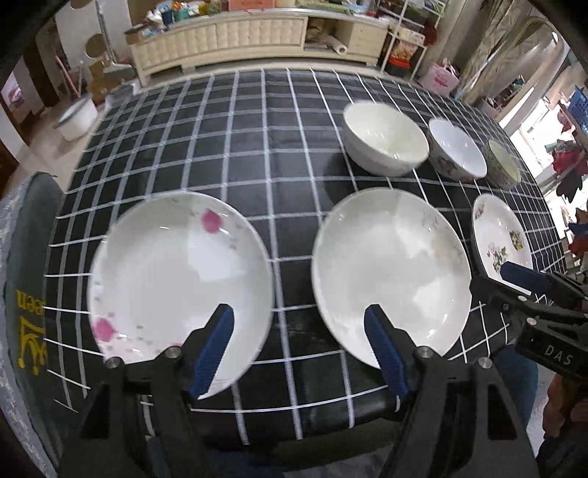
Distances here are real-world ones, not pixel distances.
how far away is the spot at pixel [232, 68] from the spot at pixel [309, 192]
The estimated distance from the spot at pixel [232, 68] to the spot at pixel [309, 192] is 143.6 centimeters.
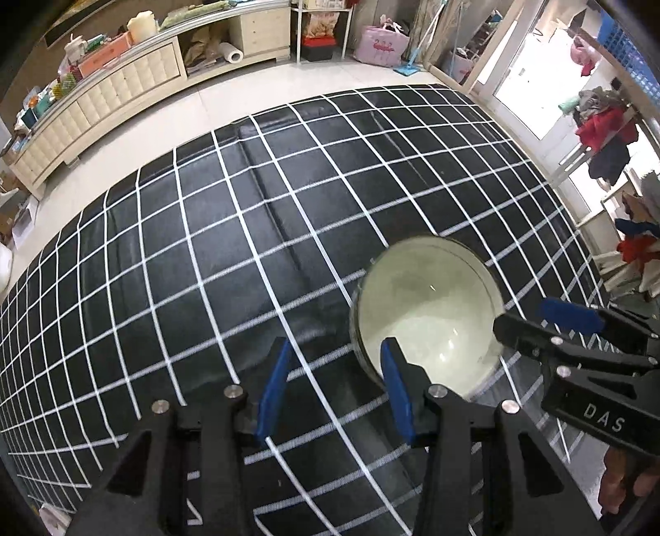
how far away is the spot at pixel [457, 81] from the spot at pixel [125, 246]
The estimated distance from the spot at pixel [457, 81] to the spot at pixel [125, 246] is 186.1 centimeters.
